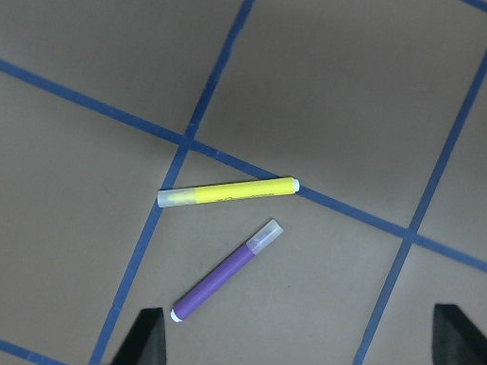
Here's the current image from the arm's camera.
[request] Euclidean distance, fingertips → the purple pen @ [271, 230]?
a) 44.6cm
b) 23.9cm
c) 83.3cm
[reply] b)
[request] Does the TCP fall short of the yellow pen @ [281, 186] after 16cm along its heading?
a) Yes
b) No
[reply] a)
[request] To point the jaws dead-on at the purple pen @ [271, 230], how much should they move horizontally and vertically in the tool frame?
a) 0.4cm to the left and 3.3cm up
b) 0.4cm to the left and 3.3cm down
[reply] b)
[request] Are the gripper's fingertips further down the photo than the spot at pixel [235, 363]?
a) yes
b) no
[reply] b)
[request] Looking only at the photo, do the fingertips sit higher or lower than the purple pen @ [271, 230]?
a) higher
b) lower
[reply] b)
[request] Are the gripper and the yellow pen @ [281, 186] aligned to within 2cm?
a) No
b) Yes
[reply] b)
